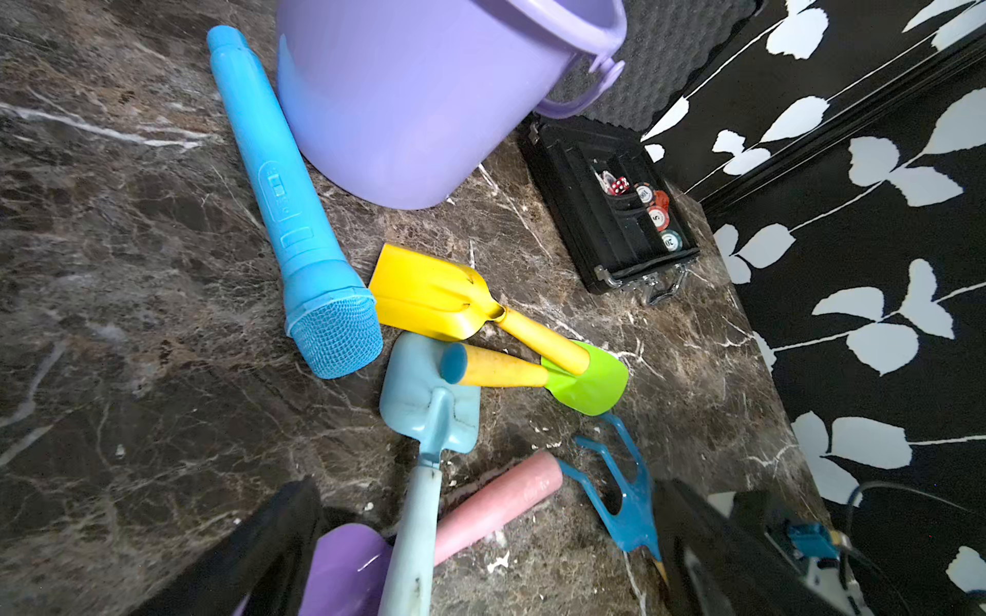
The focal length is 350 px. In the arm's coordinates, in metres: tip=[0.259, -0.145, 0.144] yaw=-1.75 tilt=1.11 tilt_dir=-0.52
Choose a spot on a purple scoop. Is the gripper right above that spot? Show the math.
Purple scoop: pixel (346, 571)
Spot straight below the gripper: (350, 507)
Gap right in the image ≈ 0.002 m
Gap up in the image ≈ -0.026 m
Image right, in the arm's axes = (cos(yaw), sin(yaw)) = (cos(-1.75), sin(-1.75)) = (-0.178, -0.984)
Image up, in the arm's axes = (-sin(yaw), cos(yaw)) = (0.984, -0.178)
Move = gap right × image right + gap up × image up = 0.002 × (-0.178, -0.984) + (-0.026) × (0.984, -0.178) = (-0.026, 0.003) m
Target = tip + move = (0.259, -0.145) + (-0.026, 0.003) = (0.233, -0.142) m
Distance to move = √((-0.026)² + 0.003²) = 0.026 m
Lined up (within 0.02 m)? 0.026 ≥ 0.02, so no
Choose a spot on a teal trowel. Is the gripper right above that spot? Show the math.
Teal trowel: pixel (428, 400)
Spot straight below the gripper: (350, 507)
Gap right in the image ≈ 0.027 m
Gap up in the image ≈ 0.053 m
Image right, in the arm's axes = (cos(yaw), sin(yaw)) = (cos(-1.75), sin(-1.75)) = (-0.178, -0.984)
Image up, in the arm's axes = (-sin(yaw), cos(yaw)) = (0.984, -0.178)
Move = gap right × image right + gap up × image up = 0.027 × (-0.178, -0.984) + 0.053 × (0.984, -0.178) = (0.047, -0.036) m
Target = tip + move = (0.259, -0.145) + (0.047, -0.036) = (0.306, -0.181) m
Distance to move = √(0.047² + (-0.036)²) = 0.059 m
Lined up (within 0.02 m)? 0.059 ≥ 0.02, so no
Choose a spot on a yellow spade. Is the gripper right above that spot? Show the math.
Yellow spade: pixel (428, 290)
Spot straight below the gripper: (350, 507)
Gap right in the image ≈ 0.024 m
Gap up in the image ≈ 0.127 m
Image right, in the arm's axes = (cos(yaw), sin(yaw)) = (cos(-1.75), sin(-1.75)) = (-0.178, -0.984)
Image up, in the arm's axes = (-sin(yaw), cos(yaw)) = (0.984, -0.178)
Move = gap right × image right + gap up × image up = 0.024 × (-0.178, -0.984) + 0.127 × (0.984, -0.178) = (0.121, -0.046) m
Target = tip + move = (0.259, -0.145) + (0.121, -0.046) = (0.380, -0.191) m
Distance to move = √(0.121² + (-0.046)²) = 0.129 m
Lined up (within 0.02 m)? 0.129 ≥ 0.02, so no
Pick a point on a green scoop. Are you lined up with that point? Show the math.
Green scoop: pixel (587, 380)
Spot straight below the gripper: (350, 507)
Gap right in the image ≈ 0.190 m
Gap up in the image ≈ 0.097 m
Image right, in the arm's axes = (cos(yaw), sin(yaw)) = (cos(-1.75), sin(-1.75)) = (-0.178, -0.984)
Image up, in the arm's axes = (-sin(yaw), cos(yaw)) = (0.984, -0.178)
Move = gap right × image right + gap up × image up = 0.190 × (-0.178, -0.984) + 0.097 × (0.984, -0.178) = (0.062, -0.204) m
Target = tip + move = (0.259, -0.145) + (0.062, -0.204) = (0.321, -0.349) m
Distance to move = √(0.062² + (-0.204)²) = 0.213 m
Lined up (within 0.02 m)? 0.213 ≥ 0.02, so no
